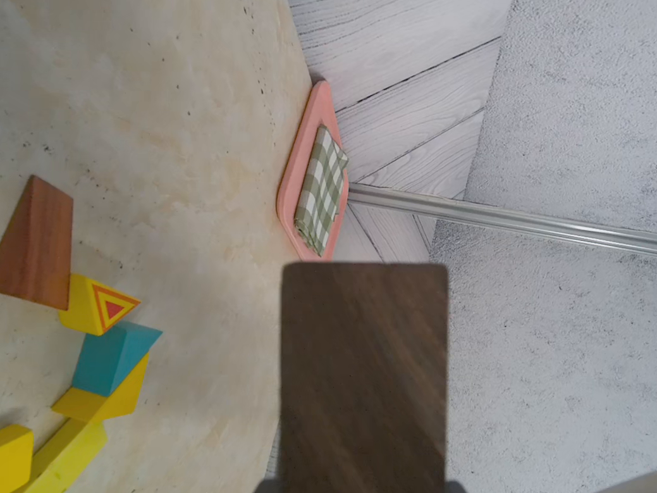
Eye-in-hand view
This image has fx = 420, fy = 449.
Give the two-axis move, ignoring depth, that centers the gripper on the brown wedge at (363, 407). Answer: 0.3 centimetres to the right, 2.7 centimetres up
